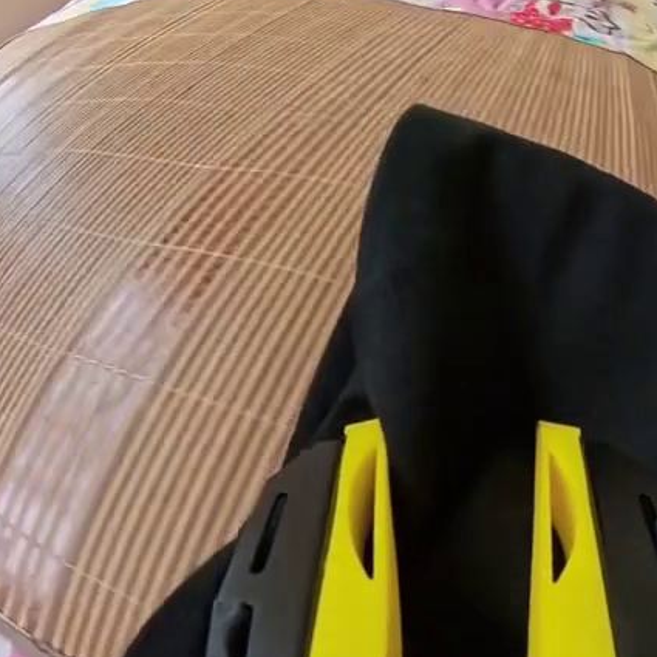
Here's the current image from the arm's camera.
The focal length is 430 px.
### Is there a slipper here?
No, there is no slipper in view.

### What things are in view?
A black cloth, a brown striped mat, some colourful patterned fabric and a gripper's yellow and black jaws are in view.

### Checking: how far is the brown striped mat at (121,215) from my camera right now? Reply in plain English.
The range from the camera to the brown striped mat at (121,215) is 0.321 m.

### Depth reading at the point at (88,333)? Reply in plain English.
From where the picture was taken, the point at (88,333) is about 0.255 m away.

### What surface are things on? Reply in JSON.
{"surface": "brown striped mat"}

